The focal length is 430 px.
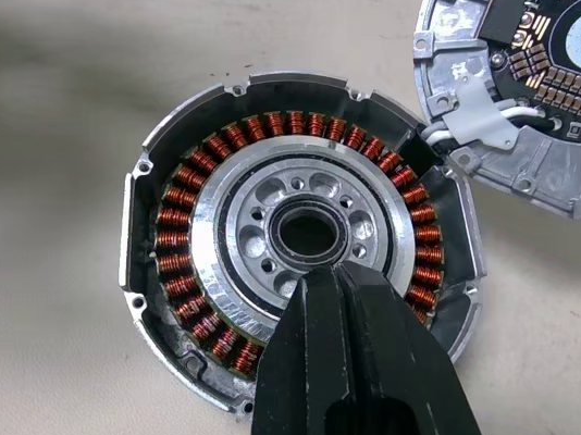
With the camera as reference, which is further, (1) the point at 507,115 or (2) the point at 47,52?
(2) the point at 47,52

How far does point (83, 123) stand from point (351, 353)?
0.110 metres

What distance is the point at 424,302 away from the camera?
0.113m

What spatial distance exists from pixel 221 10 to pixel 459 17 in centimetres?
8.2

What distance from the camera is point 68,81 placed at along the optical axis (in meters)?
0.137

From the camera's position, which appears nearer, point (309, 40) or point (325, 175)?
point (325, 175)

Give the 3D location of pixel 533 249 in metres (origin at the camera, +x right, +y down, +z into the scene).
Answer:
(0.080, 0.011, 0.142)

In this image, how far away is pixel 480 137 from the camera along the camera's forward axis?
11.4 cm

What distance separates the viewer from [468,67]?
0.381ft

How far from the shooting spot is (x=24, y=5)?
14.5 cm

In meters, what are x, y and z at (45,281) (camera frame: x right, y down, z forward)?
(-0.066, 0.017, 0.114)

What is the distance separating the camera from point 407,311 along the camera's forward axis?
7.7cm

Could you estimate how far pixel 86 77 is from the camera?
0.138m

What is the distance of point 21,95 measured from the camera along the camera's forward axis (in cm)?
13.3

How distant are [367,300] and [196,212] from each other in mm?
52

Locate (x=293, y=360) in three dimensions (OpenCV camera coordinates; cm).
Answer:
(0.0, 2.3, 6.7)

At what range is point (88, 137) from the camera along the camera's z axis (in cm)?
13.1

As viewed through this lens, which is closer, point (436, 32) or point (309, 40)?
point (436, 32)

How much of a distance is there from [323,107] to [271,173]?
0.027m

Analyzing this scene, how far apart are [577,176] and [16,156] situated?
15.3 cm

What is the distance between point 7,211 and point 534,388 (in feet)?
0.526
